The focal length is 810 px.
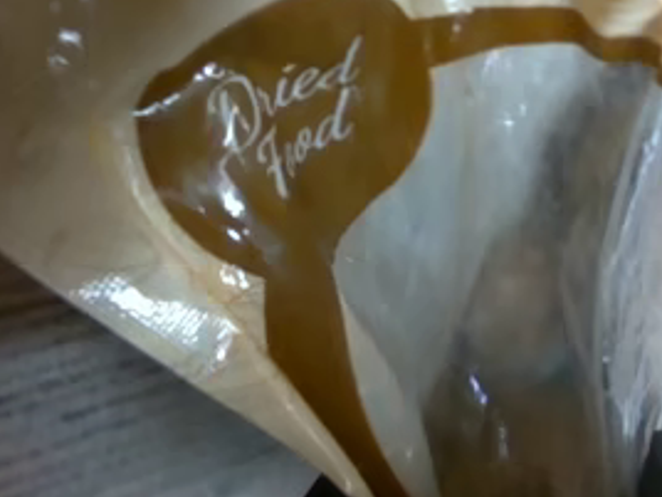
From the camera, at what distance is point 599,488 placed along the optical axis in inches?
2.84

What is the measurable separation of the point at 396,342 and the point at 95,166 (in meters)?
0.041

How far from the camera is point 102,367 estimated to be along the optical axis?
103mm

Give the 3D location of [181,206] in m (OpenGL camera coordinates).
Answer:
(-0.016, 0.005, -0.093)

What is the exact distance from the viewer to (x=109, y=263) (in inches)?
3.69

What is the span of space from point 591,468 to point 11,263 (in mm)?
64

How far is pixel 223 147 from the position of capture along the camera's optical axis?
0.090m

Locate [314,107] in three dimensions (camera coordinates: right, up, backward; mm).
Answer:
(-2, 16, -91)

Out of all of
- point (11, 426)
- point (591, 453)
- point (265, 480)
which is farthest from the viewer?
point (265, 480)

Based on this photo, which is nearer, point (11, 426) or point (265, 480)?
point (11, 426)

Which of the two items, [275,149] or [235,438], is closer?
[275,149]

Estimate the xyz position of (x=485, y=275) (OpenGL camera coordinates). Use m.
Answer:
(0.021, -0.004, -0.105)

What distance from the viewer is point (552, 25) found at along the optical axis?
0.321 feet

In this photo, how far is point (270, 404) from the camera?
11.2cm

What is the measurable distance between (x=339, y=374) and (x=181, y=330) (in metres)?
0.019

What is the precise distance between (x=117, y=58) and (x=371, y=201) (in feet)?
0.107

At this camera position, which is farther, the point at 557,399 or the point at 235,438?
the point at 235,438

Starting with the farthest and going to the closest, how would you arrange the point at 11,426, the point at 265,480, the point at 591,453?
the point at 265,480
the point at 11,426
the point at 591,453

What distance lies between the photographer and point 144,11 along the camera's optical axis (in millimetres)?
82

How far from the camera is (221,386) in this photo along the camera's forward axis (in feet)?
0.356

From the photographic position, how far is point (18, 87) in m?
0.082

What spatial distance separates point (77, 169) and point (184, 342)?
0.025 metres
